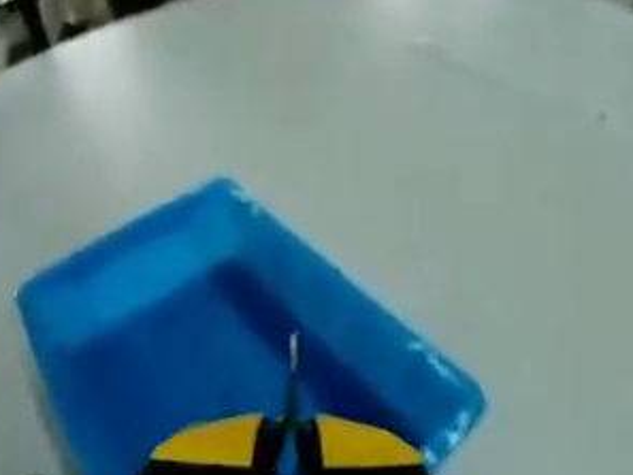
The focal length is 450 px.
1. please estimate depth for the surface at x=33, y=39
Answer in mm. Reply in plain English.
711 mm from the camera.
2. distance from camera to the blue container at x=171, y=316 in mm? Reply in plain English.
It's 228 mm away.
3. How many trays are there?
There is one tray.
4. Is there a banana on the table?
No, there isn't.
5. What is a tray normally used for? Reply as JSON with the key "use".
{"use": "holding or carrying items"}
6. What's the depth to the surface at x=467, y=30 in mm? Reply in plain English.
The camera is 515 mm from the surface at x=467, y=30.
